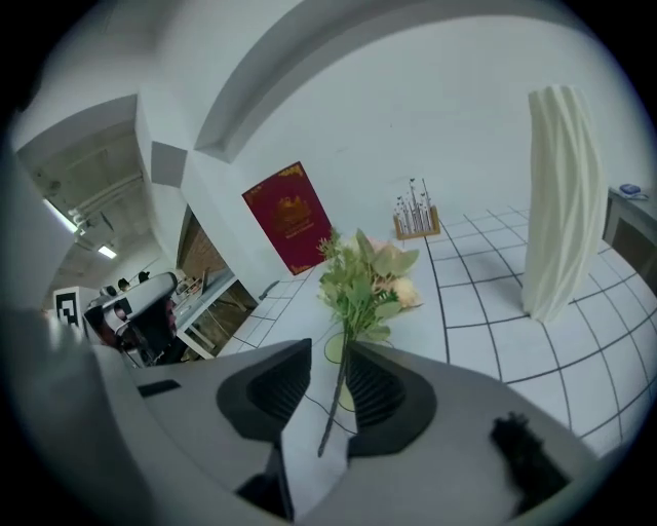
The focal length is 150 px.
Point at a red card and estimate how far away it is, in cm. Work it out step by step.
Location: (285, 205)
Edge pixels: (270, 176), (318, 262)
Span in pixels = √((318 - 270)² + (262 - 176)²) = 98 px
Physical span ≈ 26.7 cm
Depth = focal length · physical span / span in pixels = 150 · 26.7 / 98 = 40.9 cm
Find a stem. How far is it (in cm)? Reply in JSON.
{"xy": [341, 375], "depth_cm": 15.6}
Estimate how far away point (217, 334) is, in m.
2.098
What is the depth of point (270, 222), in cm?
39.0
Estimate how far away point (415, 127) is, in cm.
32.9
